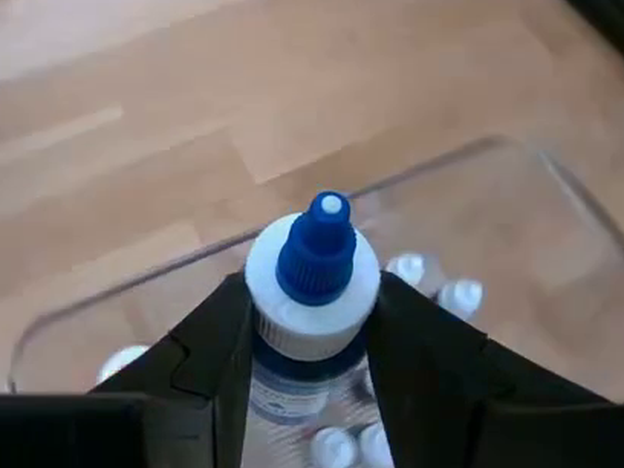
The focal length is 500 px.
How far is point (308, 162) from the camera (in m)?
0.324
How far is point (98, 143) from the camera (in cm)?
31.5
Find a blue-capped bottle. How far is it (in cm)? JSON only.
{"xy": [312, 263], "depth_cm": 8.4}
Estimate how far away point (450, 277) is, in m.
0.300
